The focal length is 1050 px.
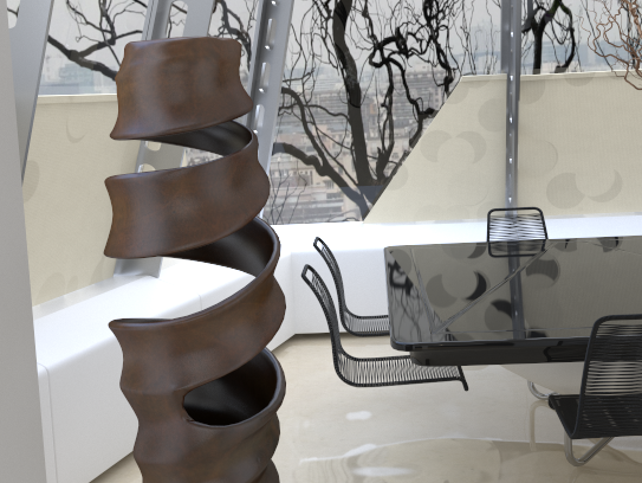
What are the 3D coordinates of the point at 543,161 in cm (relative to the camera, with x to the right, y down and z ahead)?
(156, -56, 737)

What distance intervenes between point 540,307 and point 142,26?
8.37 feet

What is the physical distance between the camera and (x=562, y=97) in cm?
717

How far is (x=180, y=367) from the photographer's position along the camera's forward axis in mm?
2718

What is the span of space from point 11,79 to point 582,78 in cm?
545

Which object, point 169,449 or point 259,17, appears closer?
point 169,449

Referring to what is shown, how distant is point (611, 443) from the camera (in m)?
4.89

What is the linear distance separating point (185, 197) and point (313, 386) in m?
3.55

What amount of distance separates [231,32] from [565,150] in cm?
249

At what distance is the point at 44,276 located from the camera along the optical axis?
5031 mm

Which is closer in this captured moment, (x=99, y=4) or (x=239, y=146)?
(x=239, y=146)

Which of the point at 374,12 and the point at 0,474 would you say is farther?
the point at 374,12

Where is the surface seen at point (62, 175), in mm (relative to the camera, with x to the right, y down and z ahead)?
(-1219, -309, 4912)

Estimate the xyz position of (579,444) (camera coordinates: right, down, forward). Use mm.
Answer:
(1199, 939, 4893)

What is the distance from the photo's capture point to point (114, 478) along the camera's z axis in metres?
4.73

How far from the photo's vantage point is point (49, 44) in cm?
462

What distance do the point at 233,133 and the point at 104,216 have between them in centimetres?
264

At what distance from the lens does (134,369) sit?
279cm

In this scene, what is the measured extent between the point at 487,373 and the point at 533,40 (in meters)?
2.35

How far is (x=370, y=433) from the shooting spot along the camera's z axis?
5.19m

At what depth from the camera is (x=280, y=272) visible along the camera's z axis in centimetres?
693

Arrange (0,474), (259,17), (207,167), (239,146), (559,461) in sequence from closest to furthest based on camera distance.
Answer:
(0,474)
(207,167)
(239,146)
(559,461)
(259,17)

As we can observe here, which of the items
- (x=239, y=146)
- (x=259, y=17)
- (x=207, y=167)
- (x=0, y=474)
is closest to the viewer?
(x=0, y=474)
